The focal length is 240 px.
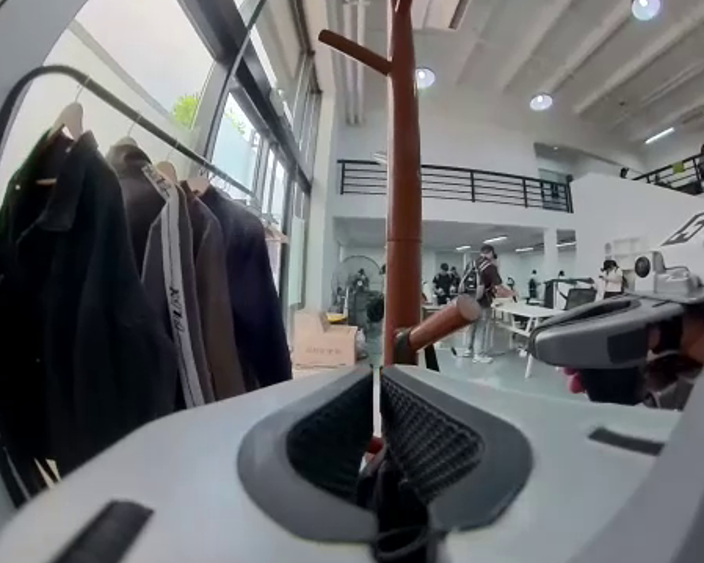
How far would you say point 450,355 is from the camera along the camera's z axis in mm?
3368

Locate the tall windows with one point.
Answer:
[237, 90]

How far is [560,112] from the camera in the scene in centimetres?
400.4

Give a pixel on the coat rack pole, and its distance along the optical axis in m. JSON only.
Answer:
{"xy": [405, 167], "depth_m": 0.189}

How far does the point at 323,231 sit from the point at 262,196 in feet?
5.824

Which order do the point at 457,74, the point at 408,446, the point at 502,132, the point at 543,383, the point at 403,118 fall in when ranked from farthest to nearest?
the point at 502,132, the point at 457,74, the point at 543,383, the point at 403,118, the point at 408,446

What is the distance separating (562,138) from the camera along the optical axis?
4.186m

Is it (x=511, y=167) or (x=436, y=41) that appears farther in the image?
(x=511, y=167)

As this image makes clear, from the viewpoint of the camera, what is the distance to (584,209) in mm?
4061

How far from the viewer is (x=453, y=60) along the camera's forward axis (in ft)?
10.881

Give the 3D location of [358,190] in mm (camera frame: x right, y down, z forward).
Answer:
(115, -1912, 4728)

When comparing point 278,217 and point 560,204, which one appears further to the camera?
point 560,204

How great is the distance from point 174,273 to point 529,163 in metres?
6.803

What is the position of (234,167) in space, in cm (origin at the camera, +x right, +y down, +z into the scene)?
(-86.8, -80.5, 151.2)

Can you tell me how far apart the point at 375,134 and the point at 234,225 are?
5.132 m

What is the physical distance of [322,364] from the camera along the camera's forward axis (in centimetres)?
273.2

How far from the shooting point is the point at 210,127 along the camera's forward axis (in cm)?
103.9

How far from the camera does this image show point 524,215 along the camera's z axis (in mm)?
4566

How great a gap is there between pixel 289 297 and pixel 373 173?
127.82 inches
